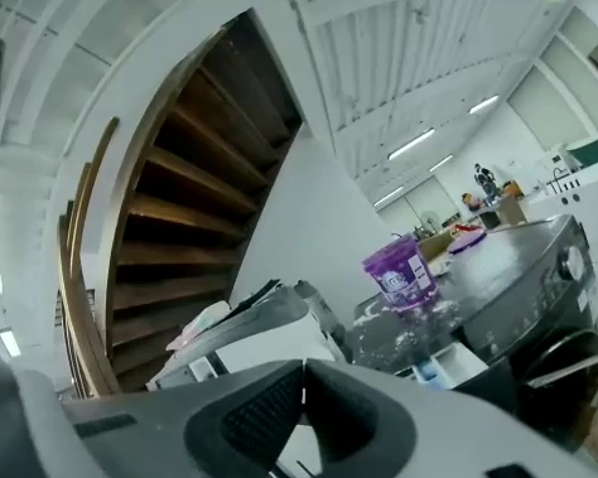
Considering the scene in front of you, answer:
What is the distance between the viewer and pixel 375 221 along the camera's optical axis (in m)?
1.66

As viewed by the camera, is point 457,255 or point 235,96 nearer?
point 457,255

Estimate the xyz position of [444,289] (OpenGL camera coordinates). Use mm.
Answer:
(354, -113, -379)

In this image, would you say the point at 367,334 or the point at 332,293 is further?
the point at 332,293

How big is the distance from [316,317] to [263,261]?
3.906 ft

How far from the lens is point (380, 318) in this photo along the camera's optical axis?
468 mm

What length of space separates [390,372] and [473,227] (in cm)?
79.4

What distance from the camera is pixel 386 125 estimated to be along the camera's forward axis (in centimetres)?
275.3

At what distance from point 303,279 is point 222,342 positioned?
126.1cm

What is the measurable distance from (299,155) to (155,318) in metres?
1.93

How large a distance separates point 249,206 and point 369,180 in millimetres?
3306

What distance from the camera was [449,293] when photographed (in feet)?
1.13

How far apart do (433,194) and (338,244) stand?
444.9cm

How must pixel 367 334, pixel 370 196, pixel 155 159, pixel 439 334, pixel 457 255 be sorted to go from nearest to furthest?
pixel 439 334
pixel 367 334
pixel 457 255
pixel 155 159
pixel 370 196

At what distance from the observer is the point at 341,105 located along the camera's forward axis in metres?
2.05

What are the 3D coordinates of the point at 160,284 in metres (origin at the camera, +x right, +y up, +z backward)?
(-0.982, -0.296, -1.150)

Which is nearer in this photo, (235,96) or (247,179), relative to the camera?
(235,96)

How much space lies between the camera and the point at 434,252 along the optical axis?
1.08 m

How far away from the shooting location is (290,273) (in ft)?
5.71

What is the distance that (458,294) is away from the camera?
1.027ft

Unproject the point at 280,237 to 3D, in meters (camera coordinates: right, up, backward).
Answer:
(-0.175, 0.014, -1.808)

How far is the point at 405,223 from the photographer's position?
4562mm

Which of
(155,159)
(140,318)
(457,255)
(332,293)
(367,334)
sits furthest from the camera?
(332,293)
